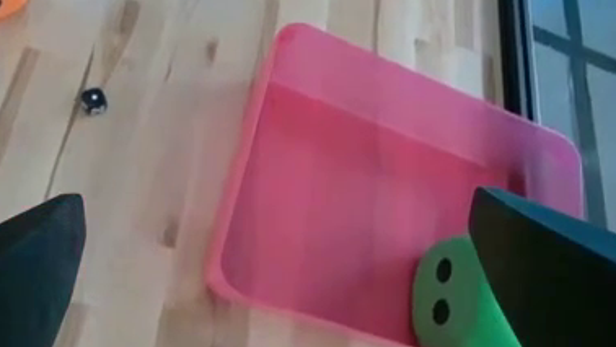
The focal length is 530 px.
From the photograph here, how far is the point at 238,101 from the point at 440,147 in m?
0.178

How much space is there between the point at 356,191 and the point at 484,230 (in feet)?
1.010

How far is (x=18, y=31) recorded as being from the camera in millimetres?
341

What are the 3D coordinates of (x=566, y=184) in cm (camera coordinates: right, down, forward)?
(19.6, 0.8, 43.8)

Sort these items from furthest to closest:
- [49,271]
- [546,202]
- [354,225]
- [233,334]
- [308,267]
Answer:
1. [546,202]
2. [354,225]
3. [308,267]
4. [233,334]
5. [49,271]

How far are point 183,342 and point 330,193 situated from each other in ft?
0.492

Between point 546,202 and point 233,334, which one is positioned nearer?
point 233,334

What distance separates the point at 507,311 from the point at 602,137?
2068 millimetres

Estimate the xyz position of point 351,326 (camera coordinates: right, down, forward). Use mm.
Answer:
(28, 104, 382)

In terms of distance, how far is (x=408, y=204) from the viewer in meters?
0.434

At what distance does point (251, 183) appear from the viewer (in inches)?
15.07

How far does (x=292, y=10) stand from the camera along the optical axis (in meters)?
0.446

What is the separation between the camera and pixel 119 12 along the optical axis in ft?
1.238

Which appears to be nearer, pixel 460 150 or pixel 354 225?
pixel 354 225

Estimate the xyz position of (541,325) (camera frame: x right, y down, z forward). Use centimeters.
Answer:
(3.8, 2.5, 9.5)

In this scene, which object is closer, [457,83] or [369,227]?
[369,227]

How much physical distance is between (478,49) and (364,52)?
0.630ft

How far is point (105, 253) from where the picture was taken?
326mm

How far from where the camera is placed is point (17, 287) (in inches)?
3.04

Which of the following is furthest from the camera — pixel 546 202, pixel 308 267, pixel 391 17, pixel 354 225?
pixel 391 17

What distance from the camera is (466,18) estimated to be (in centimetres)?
53.2

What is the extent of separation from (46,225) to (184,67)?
318mm

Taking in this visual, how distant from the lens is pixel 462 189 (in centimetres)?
46.3
